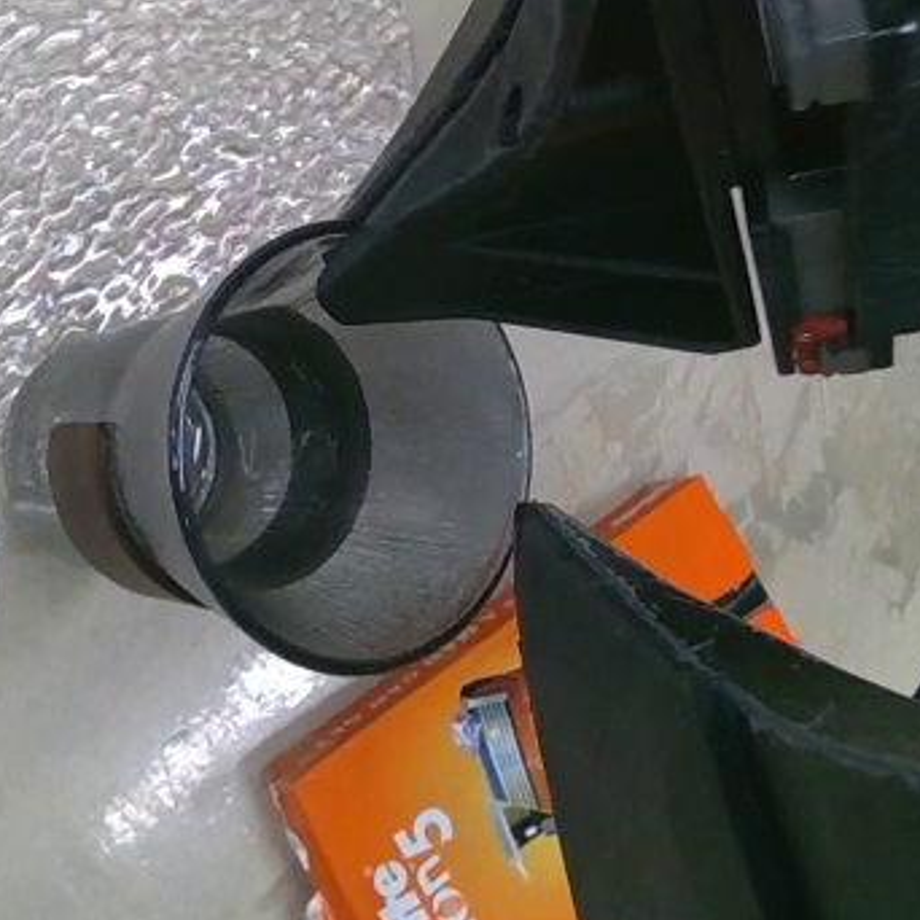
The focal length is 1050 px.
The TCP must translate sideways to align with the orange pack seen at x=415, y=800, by 4.0 cm right.
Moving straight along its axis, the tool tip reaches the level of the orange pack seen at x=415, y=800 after 2.2 cm.
